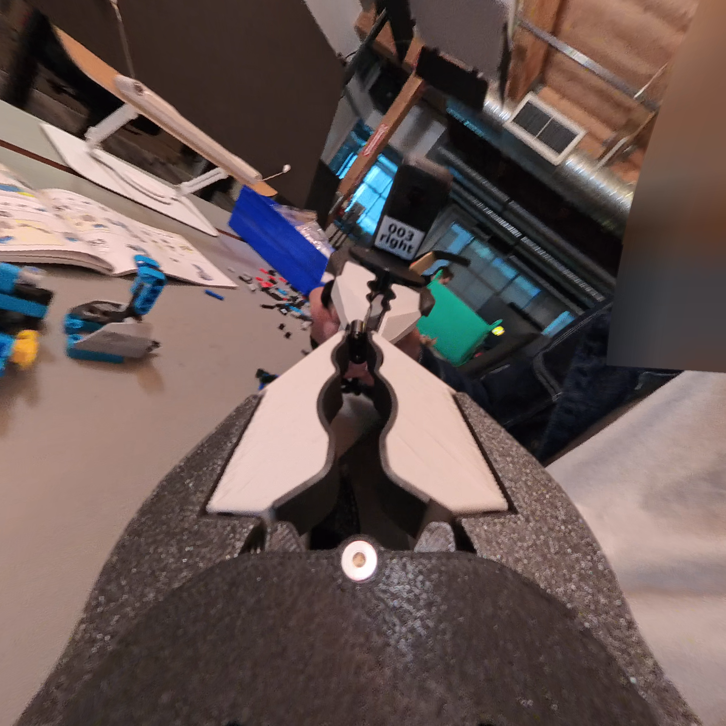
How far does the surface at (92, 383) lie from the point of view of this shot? 195 millimetres
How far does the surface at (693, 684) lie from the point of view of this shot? 154 millimetres
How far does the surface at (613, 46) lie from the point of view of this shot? 2677 millimetres
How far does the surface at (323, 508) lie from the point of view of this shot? 73 millimetres
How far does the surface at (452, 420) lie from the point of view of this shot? 85 millimetres
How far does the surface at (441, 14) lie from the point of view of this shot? 692 millimetres
